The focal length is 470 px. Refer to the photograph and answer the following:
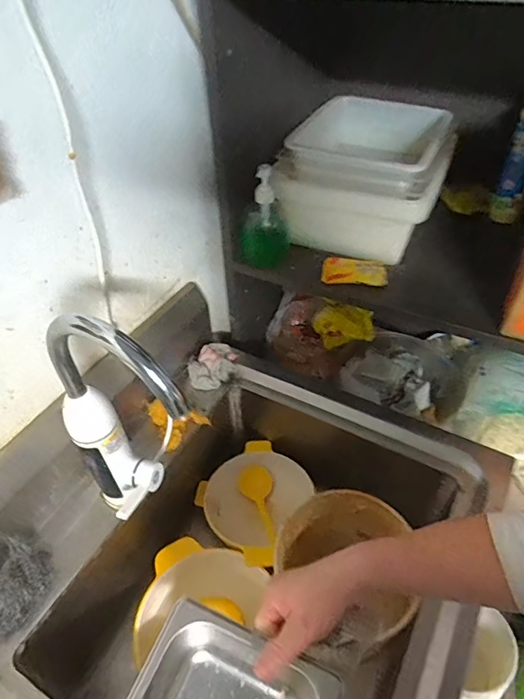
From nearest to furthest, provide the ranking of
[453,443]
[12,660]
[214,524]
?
[12,660] < [453,443] < [214,524]

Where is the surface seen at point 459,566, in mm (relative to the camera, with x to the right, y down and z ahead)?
(174, 192, 417)

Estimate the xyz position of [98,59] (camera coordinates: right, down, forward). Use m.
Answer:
(-0.195, -0.345, 0.562)

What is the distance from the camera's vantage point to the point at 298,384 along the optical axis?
85.9 centimetres

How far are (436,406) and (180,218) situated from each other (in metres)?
0.740

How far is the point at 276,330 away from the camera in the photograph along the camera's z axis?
43.30 inches

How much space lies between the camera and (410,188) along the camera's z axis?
0.769 m

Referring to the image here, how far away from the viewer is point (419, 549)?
16.42 inches

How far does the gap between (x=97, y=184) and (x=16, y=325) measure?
8.17 inches

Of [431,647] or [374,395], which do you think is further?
[374,395]

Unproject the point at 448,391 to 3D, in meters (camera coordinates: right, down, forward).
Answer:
(0.459, 0.104, 1.161)

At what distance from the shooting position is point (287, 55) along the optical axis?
32.13 inches

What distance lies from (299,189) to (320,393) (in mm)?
357

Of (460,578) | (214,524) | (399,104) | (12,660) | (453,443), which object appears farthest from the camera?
(399,104)

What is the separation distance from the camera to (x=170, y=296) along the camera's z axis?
82.0 cm

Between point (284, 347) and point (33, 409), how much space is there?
0.600 metres

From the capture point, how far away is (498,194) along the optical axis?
3.126ft

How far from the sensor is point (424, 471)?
2.452ft

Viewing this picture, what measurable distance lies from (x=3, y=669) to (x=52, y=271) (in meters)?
0.478

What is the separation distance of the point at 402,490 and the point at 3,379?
63.0cm

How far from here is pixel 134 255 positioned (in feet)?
2.339

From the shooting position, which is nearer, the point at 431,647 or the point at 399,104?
the point at 431,647

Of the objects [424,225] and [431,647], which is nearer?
[431,647]
